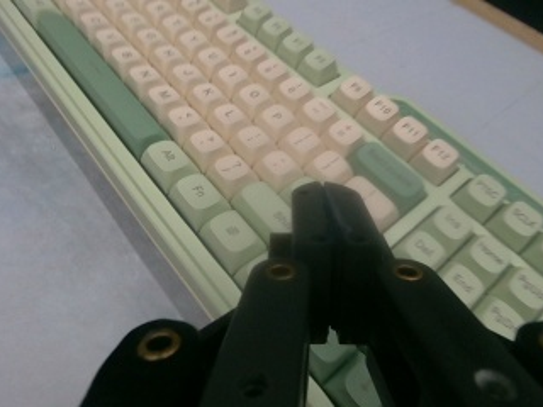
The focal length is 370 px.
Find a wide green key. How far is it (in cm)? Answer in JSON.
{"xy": [139, 131], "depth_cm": 16.6}
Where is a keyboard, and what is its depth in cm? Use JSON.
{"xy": [219, 114], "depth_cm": 17.8}
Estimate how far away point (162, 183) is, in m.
0.158
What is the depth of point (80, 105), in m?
0.179
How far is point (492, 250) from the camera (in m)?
0.151
